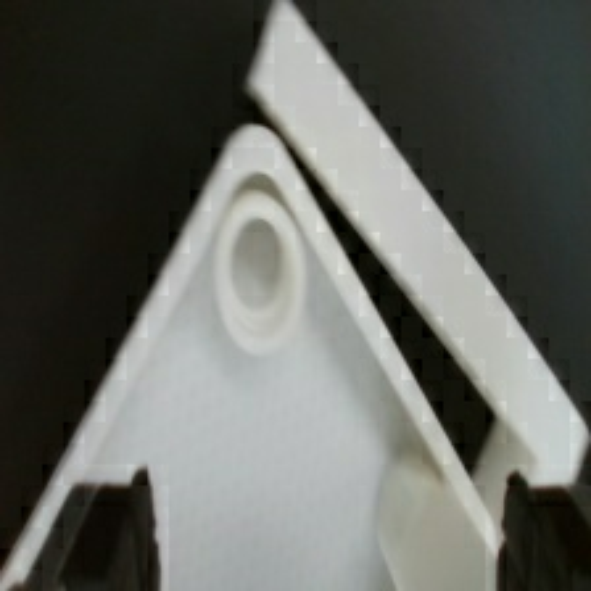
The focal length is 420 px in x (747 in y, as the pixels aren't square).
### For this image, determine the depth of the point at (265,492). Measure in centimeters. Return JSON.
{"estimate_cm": 19.4}

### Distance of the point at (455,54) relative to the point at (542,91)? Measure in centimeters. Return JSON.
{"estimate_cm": 4.8}

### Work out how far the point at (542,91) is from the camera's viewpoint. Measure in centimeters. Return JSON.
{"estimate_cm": 20.4}

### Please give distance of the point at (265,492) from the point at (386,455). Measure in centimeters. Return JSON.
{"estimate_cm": 6.0}

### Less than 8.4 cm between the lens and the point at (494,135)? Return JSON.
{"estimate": false}

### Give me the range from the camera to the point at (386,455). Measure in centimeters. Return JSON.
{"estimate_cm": 20.5}

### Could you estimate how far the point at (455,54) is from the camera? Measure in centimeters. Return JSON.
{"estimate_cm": 19.3}

